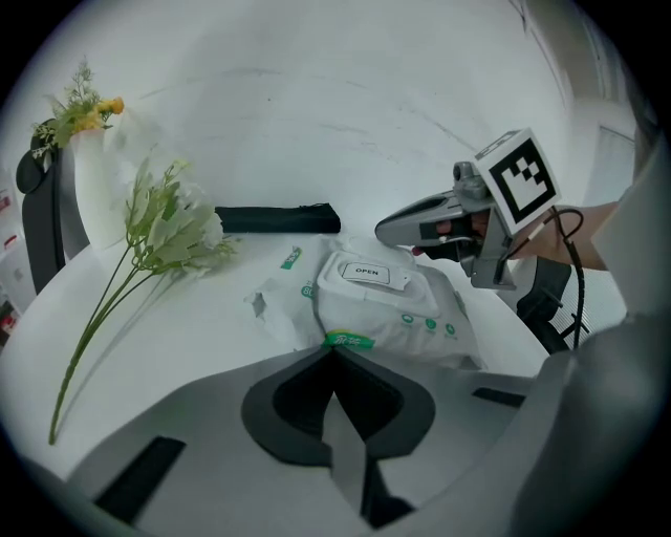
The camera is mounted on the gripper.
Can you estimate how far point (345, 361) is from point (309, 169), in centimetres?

about 37.2 cm

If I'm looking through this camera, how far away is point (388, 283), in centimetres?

about 13.9 cm

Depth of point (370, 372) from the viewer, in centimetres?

about 7.0 cm

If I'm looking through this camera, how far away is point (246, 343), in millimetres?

about 118 mm

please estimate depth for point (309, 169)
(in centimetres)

about 32.3 cm

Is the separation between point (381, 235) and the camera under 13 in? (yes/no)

yes

